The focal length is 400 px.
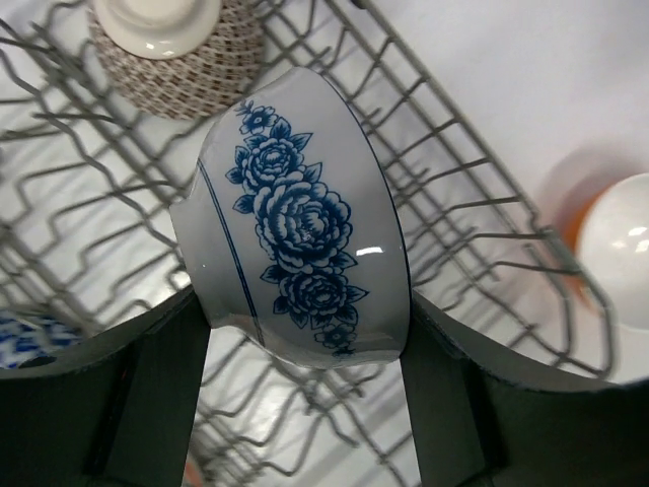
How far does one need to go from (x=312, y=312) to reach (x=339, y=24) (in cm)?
26.9

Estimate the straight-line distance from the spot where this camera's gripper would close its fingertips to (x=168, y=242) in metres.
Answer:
0.19

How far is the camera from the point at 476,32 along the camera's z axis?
319mm

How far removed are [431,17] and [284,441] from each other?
34.1 cm

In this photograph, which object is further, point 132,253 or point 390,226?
point 132,253

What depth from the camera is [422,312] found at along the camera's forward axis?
0.12 m

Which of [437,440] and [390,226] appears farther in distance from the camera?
[390,226]

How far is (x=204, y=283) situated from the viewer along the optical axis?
11.5 cm

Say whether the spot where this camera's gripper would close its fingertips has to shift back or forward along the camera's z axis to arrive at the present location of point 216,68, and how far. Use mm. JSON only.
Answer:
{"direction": "forward", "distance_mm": 107}

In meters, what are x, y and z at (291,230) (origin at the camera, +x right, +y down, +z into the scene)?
(-0.008, -0.004, 0.103)

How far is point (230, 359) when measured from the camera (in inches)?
3.14

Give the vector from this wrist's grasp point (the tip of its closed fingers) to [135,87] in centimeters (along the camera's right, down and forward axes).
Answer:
(-11.7, -12.2, 10.9)

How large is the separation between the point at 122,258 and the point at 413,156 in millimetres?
238

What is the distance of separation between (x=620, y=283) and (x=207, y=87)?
1.224 ft

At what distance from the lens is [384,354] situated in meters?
0.12

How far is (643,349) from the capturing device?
34.9 centimetres

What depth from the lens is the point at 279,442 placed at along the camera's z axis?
6.6cm

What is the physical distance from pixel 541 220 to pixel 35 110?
402 mm

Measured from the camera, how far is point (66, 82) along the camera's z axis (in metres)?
0.28

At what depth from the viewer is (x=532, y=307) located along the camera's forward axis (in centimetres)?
33.6

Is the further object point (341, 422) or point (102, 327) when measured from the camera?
point (102, 327)

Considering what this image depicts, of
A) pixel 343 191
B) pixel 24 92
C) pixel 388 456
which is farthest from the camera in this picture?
pixel 24 92

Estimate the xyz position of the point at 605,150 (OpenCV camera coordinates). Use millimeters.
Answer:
(242, -82, 337)

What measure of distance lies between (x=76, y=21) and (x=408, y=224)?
28.8cm

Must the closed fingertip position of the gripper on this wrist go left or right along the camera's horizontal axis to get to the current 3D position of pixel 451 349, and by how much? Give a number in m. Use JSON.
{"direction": "right", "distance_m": 0.035}

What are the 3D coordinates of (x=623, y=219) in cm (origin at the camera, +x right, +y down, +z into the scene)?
(25.9, -2.3, 33.9)

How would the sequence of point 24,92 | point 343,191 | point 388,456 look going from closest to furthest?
point 388,456
point 343,191
point 24,92
